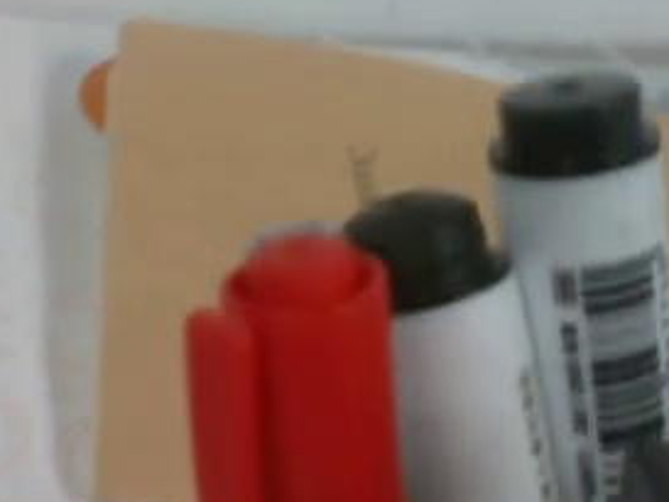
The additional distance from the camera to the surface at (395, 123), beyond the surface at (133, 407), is 106 millimeters.
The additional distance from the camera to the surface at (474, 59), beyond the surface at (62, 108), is 87 millimeters.
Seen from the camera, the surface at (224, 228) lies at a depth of 334 millimeters.
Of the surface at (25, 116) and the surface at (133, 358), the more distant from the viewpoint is the surface at (25, 116).
